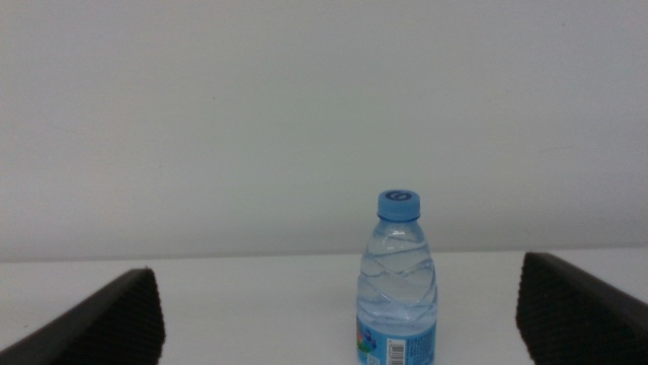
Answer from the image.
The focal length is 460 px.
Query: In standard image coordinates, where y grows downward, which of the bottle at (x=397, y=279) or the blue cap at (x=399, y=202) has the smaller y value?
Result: the blue cap
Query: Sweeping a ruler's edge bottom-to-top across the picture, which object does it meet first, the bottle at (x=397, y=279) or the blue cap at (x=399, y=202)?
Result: the bottle
